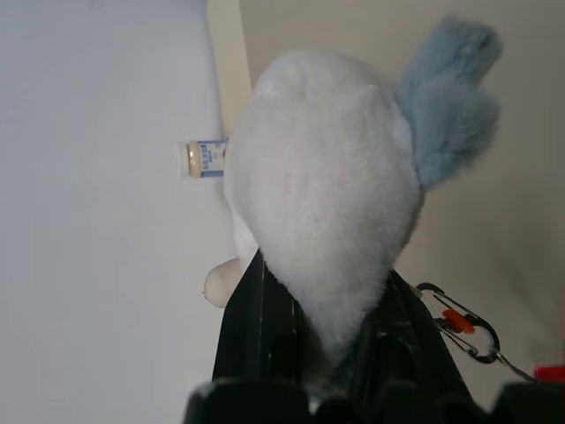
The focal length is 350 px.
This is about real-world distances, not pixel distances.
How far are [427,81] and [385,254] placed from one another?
0.107ft

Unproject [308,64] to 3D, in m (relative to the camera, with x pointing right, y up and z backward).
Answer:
(0.006, 0.032, -0.074)

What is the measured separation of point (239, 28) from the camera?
1.566ft

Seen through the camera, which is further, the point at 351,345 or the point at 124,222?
the point at 124,222

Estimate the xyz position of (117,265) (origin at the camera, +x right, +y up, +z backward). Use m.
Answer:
(-0.260, -0.082, -0.546)

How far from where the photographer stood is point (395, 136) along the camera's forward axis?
6.3 cm

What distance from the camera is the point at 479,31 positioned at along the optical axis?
6.6 cm

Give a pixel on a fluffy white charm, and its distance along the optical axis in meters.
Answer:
[327, 202], 0.061 meters

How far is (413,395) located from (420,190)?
0.03 meters

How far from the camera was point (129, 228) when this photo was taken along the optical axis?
1.826ft

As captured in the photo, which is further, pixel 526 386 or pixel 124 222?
pixel 124 222

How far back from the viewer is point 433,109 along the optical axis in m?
0.06

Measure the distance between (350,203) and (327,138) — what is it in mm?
13

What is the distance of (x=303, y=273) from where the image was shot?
6.3 cm

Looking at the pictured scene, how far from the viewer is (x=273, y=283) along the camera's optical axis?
6.7 cm

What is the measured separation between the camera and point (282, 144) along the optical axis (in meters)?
0.07

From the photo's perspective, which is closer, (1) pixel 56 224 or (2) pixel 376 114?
(2) pixel 376 114

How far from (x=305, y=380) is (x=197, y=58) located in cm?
64.9
